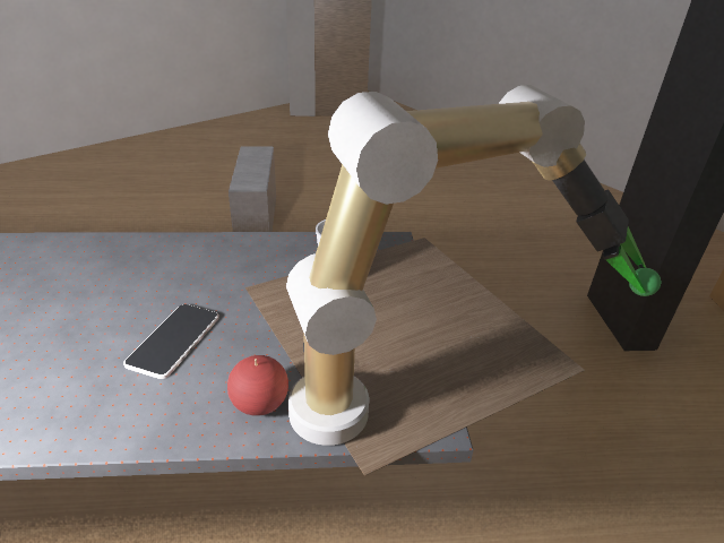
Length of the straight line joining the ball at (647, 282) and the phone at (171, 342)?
Close to 72.0 cm.
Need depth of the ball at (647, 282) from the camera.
Maybe 79.6 cm.
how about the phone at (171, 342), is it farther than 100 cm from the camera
no
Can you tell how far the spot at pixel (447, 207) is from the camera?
277.4 cm from the camera.
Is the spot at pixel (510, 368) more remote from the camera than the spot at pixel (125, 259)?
no
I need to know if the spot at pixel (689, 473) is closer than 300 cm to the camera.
yes
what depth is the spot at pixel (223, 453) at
68.6 cm, roughly.
